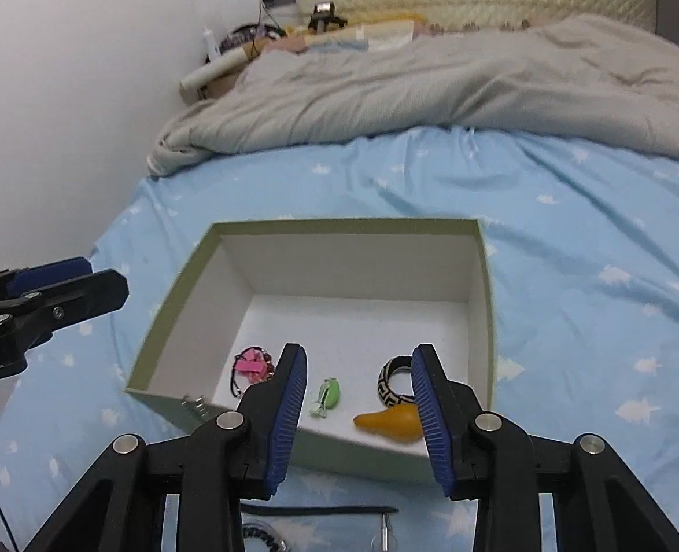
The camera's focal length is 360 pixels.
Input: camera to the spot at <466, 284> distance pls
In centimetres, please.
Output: 30.5 cm.
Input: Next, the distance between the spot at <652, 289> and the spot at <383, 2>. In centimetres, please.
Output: 153.1 cm.
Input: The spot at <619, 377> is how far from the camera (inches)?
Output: 9.2 in.
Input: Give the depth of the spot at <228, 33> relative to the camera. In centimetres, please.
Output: 149.0 cm.
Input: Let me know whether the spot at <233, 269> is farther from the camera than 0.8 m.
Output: No.
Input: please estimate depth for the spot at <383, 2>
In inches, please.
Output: 47.2 in.
